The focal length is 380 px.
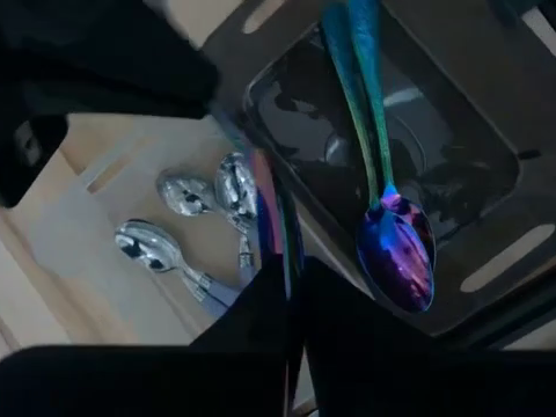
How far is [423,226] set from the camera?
0.24m

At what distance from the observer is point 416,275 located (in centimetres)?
21.8

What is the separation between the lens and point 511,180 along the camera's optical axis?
256 mm

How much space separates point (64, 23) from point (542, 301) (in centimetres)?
30.6

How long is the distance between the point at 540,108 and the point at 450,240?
0.341ft

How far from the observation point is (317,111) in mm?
268

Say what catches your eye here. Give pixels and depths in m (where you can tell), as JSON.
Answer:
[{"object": "dark grey tray", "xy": [541, 152], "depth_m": 0.253}, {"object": "clear tray", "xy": [79, 220]}]

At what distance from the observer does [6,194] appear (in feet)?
0.52

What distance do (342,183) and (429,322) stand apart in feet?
0.39

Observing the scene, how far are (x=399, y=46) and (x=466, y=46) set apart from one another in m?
0.04

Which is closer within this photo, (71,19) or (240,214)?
(71,19)

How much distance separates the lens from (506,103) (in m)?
0.25

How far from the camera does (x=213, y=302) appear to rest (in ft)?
0.93

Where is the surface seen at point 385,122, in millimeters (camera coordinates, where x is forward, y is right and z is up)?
(262, 74, 59)

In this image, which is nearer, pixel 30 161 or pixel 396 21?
pixel 30 161

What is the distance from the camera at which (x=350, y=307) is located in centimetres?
7.3

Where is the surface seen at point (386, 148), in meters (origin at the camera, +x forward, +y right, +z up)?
(0.256, 0.073, 0.040)

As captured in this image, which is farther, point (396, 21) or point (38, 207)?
point (38, 207)
